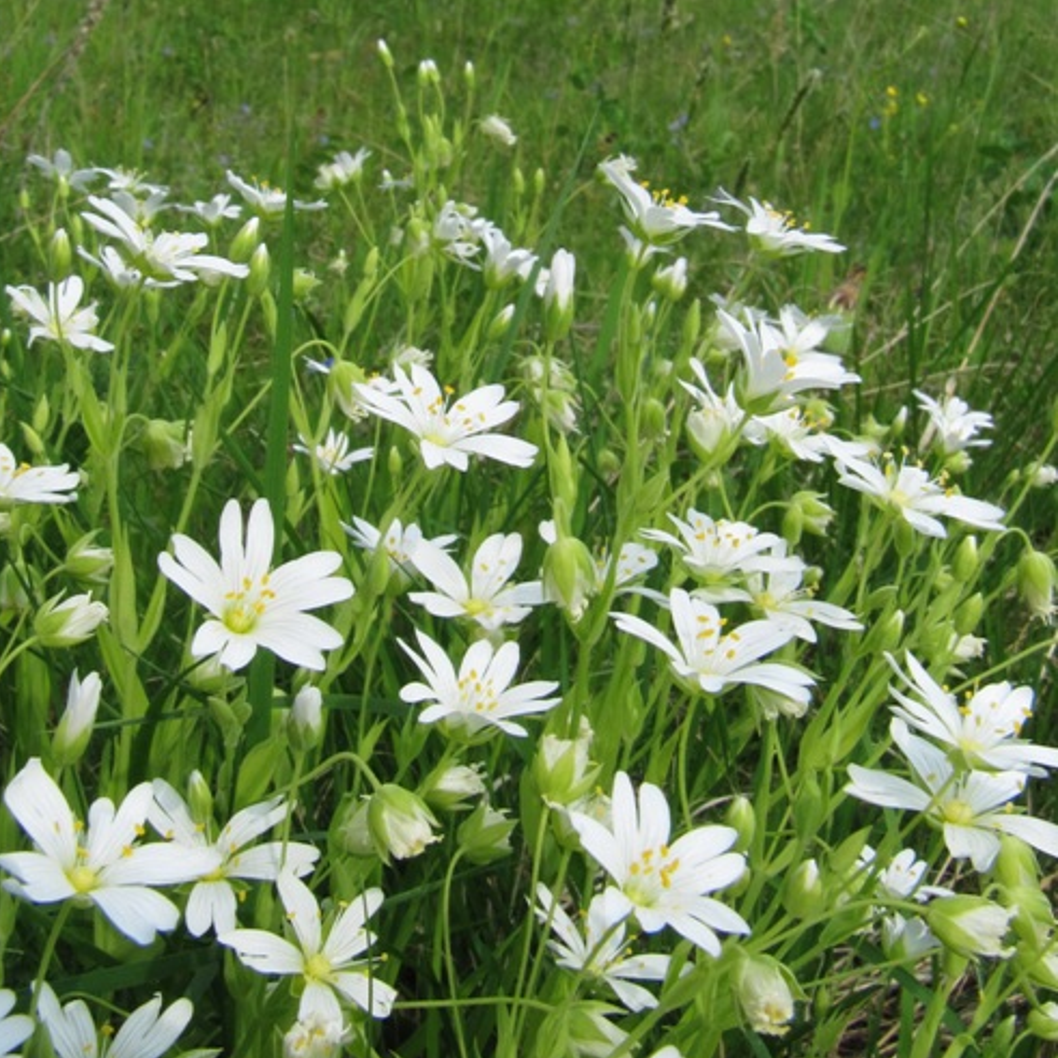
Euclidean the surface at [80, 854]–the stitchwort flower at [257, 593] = 1.4 inches
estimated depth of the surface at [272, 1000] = 9.2 inches
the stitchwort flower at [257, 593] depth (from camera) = 9.5 inches
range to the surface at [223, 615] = 9.5 inches
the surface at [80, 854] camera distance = 9.2 inches
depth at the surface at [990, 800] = 9.7 inches
